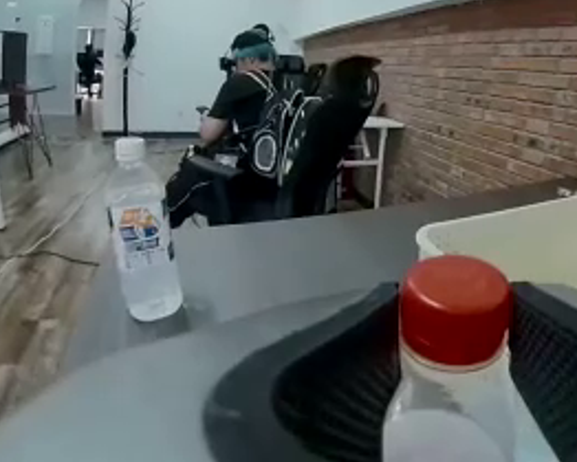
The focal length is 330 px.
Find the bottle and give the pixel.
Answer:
(448, 434)

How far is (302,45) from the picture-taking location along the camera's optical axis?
430.1 centimetres

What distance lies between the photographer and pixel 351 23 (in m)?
2.257

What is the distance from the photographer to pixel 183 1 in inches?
155.82

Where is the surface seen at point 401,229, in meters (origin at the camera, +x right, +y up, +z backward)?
(0.208, -0.004, -0.625)

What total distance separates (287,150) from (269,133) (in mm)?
145

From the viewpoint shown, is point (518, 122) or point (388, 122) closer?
point (518, 122)

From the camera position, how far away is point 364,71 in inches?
45.47

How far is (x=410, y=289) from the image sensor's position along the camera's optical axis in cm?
10.7

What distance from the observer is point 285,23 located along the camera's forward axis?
427.5cm

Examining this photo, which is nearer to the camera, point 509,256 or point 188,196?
point 509,256

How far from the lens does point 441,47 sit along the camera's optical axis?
1.392m

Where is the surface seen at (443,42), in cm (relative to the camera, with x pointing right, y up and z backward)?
(71.9, 93.5, -136.4)

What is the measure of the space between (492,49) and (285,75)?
3.501 ft

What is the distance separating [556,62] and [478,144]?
528 mm

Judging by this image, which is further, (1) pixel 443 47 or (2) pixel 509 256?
(1) pixel 443 47

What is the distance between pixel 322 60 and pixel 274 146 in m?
2.519

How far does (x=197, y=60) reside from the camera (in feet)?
14.225
